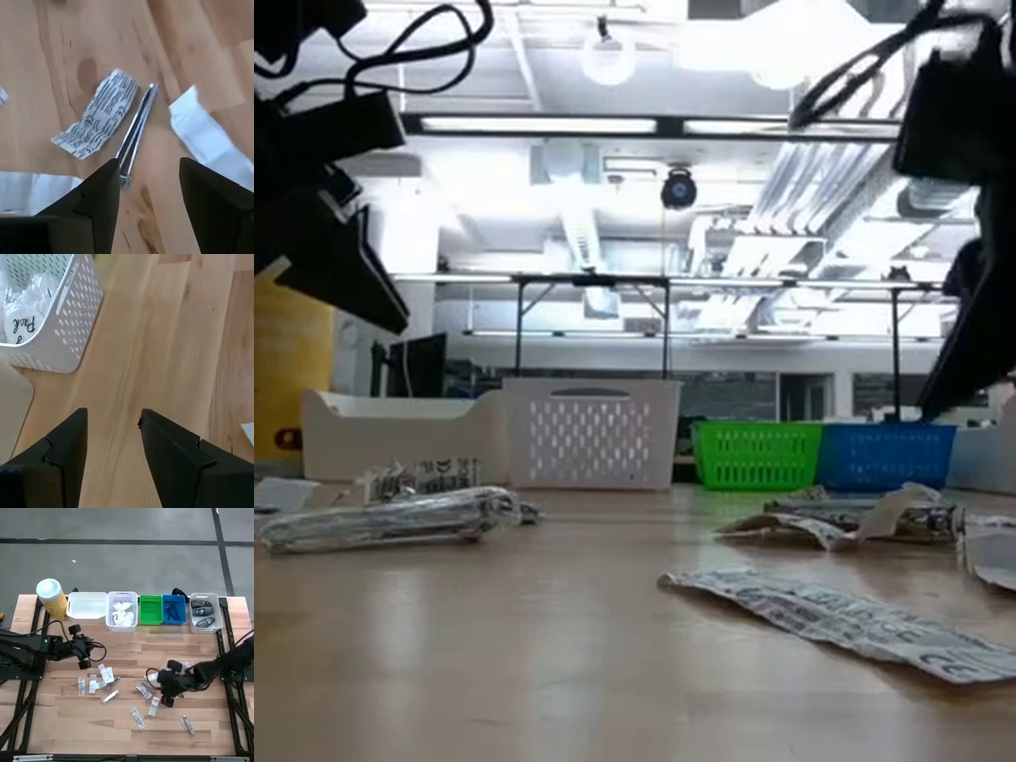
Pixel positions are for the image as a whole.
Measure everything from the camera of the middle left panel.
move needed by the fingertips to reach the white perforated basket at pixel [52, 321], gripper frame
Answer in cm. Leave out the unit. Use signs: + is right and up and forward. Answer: [-4.7, +3.8, +11.1]
